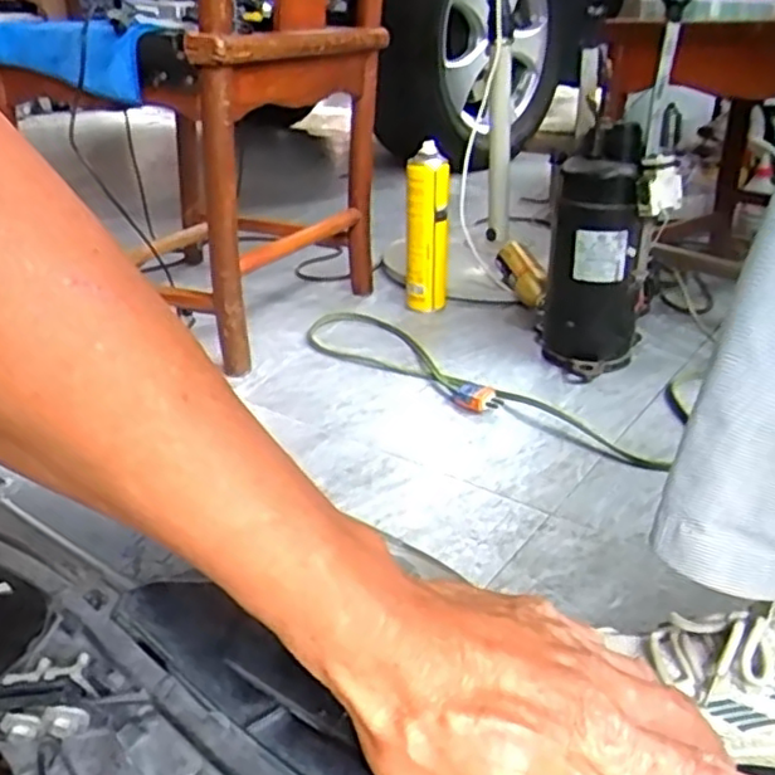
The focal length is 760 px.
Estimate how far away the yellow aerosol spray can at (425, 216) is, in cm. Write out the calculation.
Edges: (428, 140), (427, 312)
Actual size ≈ 27.7 cm
Size in pixels = √((428 − 427)² + (312 − 140)²) = 172 px
Depth = focal length × actual size ÷ size in pixels = 760 × 27.7 ÷ 172 = 122.4 cm
